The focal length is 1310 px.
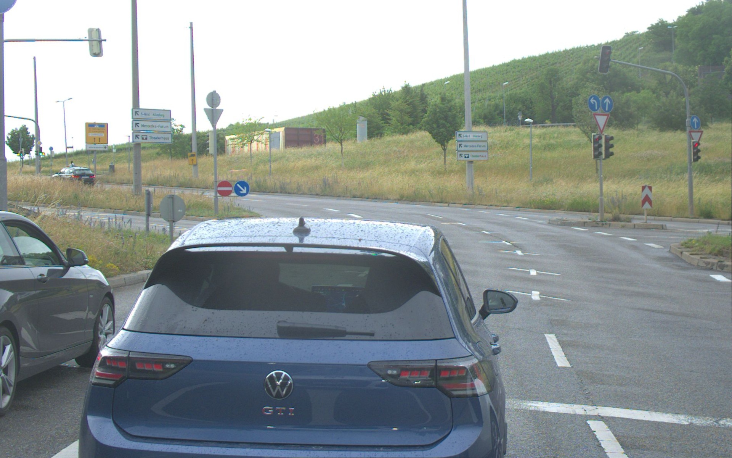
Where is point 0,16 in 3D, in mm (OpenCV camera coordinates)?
(-4950, -2813, 17820)

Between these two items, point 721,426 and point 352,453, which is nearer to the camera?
point 352,453

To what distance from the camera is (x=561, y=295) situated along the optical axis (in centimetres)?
2064

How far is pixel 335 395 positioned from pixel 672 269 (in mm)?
22544

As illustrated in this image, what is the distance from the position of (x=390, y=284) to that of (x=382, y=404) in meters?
0.53

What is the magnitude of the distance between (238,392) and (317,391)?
0.96 ft

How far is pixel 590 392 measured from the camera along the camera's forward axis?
36.6 ft

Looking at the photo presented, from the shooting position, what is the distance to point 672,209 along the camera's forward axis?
175 ft

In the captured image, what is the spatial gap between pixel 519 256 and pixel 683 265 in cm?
402

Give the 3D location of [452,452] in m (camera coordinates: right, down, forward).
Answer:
(0.33, 0.84, 4.81)

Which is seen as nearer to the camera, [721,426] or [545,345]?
[721,426]

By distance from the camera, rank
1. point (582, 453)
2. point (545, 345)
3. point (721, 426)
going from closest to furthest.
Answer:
point (582, 453)
point (721, 426)
point (545, 345)

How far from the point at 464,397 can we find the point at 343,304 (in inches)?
22.7

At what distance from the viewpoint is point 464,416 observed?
15.8ft

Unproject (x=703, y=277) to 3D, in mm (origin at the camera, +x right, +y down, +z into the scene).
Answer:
(6364, 981, 24426)

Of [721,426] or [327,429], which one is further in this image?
[721,426]

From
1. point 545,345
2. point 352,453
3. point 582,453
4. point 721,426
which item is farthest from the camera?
point 545,345

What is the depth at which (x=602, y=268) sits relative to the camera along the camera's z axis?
26396 mm

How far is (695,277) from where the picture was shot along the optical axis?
24.5 m

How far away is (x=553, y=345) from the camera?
47.5 ft

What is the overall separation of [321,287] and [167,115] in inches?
2153

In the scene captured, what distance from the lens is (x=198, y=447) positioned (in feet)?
15.8

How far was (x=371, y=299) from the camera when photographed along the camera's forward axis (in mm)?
5069
